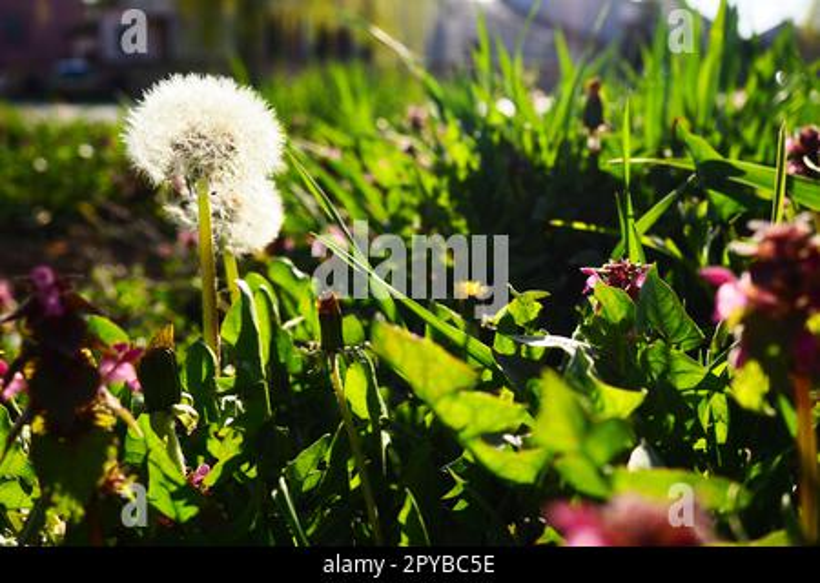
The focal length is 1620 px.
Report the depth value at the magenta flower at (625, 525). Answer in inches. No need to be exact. 12
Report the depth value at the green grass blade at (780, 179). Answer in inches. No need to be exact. 18
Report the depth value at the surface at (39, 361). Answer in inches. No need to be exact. 15
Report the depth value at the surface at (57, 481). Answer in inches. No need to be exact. 15
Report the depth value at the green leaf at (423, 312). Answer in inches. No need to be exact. 18
